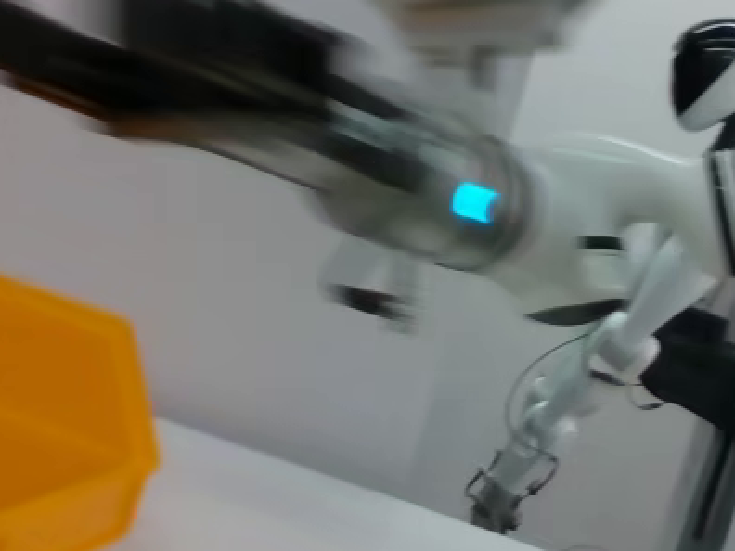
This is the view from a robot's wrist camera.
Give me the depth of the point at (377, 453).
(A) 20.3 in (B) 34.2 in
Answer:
B
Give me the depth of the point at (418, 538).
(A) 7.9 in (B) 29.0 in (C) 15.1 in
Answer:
B
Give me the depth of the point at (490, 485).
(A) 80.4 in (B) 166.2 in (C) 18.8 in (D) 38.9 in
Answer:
A
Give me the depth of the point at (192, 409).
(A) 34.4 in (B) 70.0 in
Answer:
A
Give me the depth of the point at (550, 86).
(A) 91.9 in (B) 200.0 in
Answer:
A
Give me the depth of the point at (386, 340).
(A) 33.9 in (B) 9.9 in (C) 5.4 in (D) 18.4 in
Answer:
A
